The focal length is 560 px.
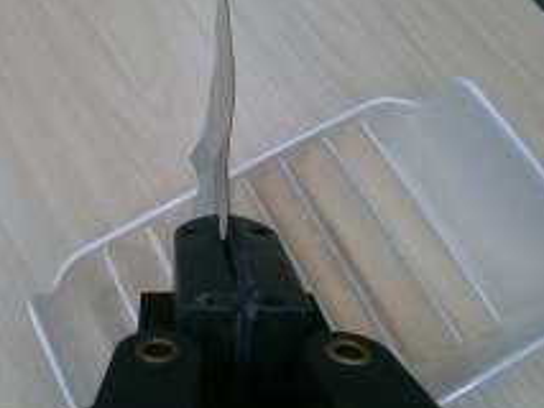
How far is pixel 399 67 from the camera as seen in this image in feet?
1.304

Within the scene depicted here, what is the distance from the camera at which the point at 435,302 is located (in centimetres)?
33.9

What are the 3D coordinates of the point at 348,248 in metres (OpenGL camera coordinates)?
(0.044, -0.027, -0.345)

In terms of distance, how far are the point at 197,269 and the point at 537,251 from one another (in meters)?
0.251

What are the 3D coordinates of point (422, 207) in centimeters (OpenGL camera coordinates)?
(8.7, -0.3, -35.3)

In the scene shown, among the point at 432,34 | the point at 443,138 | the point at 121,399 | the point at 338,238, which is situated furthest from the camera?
the point at 432,34

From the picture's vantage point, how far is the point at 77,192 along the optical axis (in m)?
0.343

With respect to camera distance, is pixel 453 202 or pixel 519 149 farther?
pixel 453 202

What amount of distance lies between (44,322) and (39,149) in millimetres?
153

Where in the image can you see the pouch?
[218,105]

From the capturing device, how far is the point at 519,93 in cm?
40.2

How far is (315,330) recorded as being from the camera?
0.081 meters

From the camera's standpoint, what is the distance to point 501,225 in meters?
0.313

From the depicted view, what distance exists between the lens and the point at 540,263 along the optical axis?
0.300m

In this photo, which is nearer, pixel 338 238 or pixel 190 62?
pixel 338 238

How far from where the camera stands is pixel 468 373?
255 millimetres

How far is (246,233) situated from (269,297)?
32 mm

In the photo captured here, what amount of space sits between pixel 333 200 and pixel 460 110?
0.286ft
